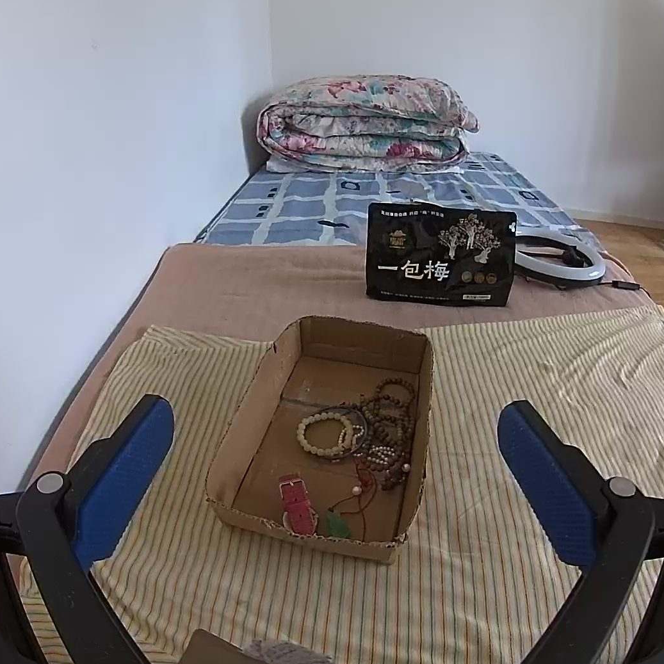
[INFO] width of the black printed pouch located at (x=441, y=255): 15.0 centimeters
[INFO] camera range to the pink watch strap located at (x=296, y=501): 27.5 centimeters
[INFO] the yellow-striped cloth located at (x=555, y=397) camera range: 42.1 centimeters
